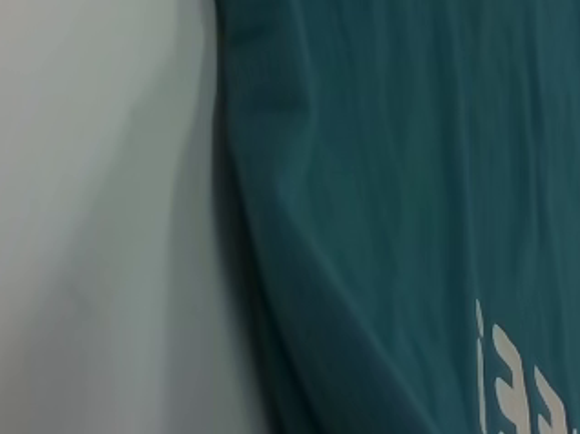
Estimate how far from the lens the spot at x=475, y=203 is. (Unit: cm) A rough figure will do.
40 centimetres or so.
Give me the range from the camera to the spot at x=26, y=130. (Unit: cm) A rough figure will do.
About 20 centimetres.
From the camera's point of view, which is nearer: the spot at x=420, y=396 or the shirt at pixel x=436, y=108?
The spot at x=420, y=396, I think.
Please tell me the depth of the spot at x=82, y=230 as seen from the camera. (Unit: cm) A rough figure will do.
The spot at x=82, y=230 sits about 20 centimetres away.
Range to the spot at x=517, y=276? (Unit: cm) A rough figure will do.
Around 42 centimetres.
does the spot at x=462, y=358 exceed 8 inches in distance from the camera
yes
